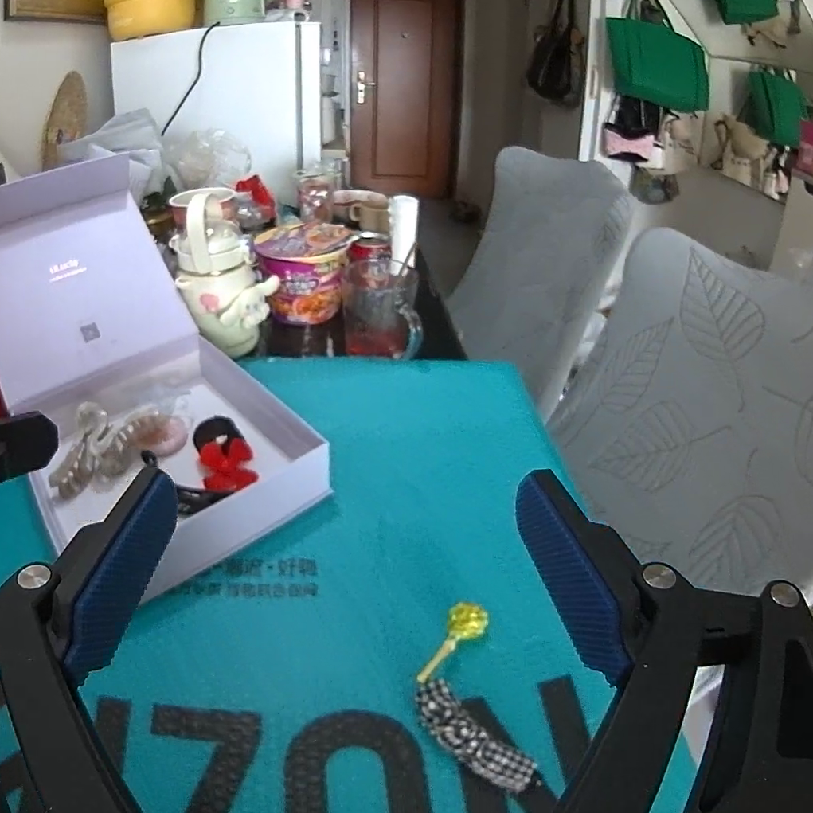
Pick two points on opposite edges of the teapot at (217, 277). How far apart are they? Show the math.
Real size ≈ 9.1 cm
Edges: (186, 302), (249, 252)
Apparent size = sqrt((249 - 186)^2 + (302 - 252)^2) = 80 px
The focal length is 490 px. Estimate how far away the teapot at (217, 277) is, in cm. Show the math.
Depth = focal length * real size / apparent size = 490 * 9.1 / 80 = 55.7 cm
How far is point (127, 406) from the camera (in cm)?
48.0
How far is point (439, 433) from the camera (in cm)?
45.3
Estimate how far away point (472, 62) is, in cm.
329.3
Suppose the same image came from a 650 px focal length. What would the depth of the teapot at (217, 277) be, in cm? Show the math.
Depth = focal length * real size / apparent size = 650 * 9.1 / 80 = 73.9 cm
